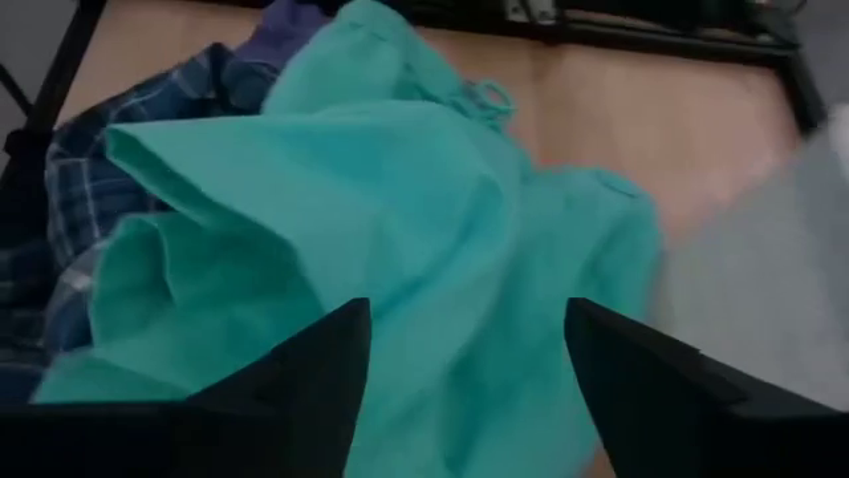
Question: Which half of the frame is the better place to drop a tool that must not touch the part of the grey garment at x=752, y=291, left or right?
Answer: left

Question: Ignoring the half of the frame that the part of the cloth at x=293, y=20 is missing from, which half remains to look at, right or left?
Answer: left

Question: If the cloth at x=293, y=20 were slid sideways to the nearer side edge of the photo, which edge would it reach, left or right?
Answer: left

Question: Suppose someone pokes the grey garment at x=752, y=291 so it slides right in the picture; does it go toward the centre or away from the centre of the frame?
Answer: away from the centre

